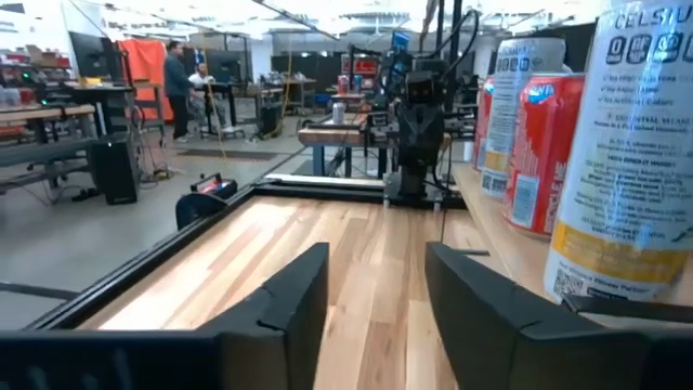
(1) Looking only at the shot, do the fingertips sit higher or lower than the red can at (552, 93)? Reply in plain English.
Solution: In the shot, the fingertips appear lower than the red can at (552, 93).
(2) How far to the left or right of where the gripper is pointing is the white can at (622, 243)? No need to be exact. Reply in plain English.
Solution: Estimate: 11 centimetres right.
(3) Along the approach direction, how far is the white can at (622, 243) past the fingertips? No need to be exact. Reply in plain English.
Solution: Looks like 5 centimetres.
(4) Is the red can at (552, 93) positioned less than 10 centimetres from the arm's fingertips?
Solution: No.
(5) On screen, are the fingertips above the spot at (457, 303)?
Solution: Yes.
